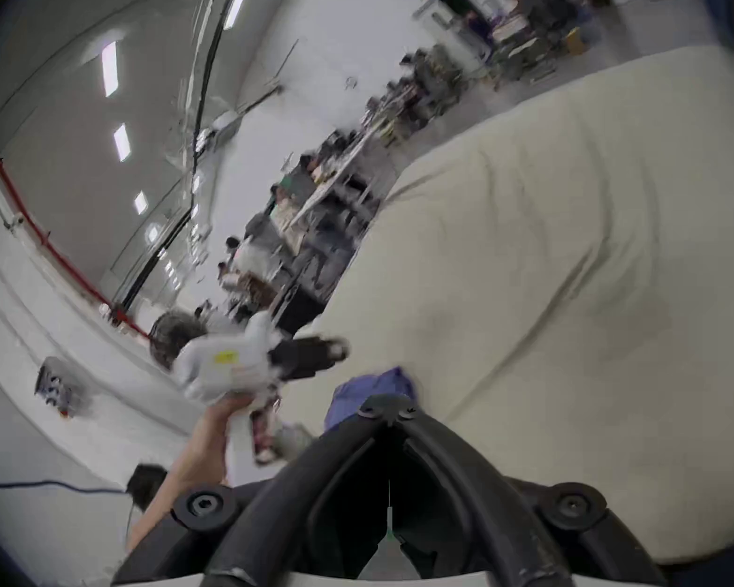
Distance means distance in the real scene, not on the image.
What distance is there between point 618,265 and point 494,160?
63.4 centimetres

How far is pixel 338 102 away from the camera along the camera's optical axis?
6.951 m

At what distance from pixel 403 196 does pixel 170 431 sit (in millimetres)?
2462

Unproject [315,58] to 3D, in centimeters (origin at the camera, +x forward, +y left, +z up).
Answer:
(573.3, 167.5, 685.4)

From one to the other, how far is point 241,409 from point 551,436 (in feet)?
1.297

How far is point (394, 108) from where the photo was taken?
438.8 centimetres

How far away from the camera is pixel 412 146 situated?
158.43 inches

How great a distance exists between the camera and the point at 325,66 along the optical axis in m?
5.903

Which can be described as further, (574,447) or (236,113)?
(236,113)

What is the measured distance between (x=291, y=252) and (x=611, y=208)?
297.6cm

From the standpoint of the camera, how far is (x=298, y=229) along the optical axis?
2.741m

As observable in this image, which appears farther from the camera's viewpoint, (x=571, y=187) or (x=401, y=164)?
(x=401, y=164)

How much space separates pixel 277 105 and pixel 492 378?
10604 mm

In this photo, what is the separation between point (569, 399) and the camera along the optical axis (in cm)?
28.5

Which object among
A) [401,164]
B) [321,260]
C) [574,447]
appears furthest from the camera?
[401,164]

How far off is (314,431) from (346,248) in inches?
88.35

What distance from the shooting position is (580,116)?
527 mm

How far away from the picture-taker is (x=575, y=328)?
1.086 ft

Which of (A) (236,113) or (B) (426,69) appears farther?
(A) (236,113)

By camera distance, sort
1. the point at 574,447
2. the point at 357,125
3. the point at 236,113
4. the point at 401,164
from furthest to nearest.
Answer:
1. the point at 357,125
2. the point at 236,113
3. the point at 401,164
4. the point at 574,447

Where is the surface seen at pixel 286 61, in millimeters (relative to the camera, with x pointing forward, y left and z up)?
(6018, 2681, 7177)

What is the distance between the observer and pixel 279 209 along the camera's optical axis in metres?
2.515

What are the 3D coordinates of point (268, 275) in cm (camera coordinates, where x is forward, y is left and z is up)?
(348.4, 135.0, 23.3)
